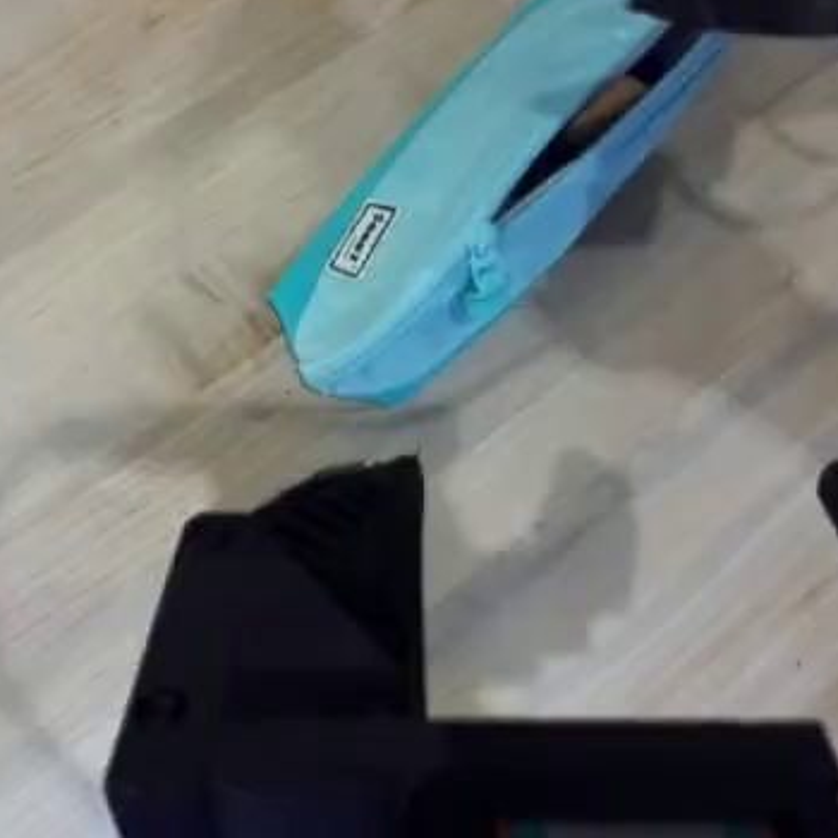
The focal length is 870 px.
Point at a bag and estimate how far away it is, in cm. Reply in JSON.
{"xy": [482, 204], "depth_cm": 32.1}
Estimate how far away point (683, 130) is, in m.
0.433
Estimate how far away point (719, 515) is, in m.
0.421
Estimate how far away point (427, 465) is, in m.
0.395
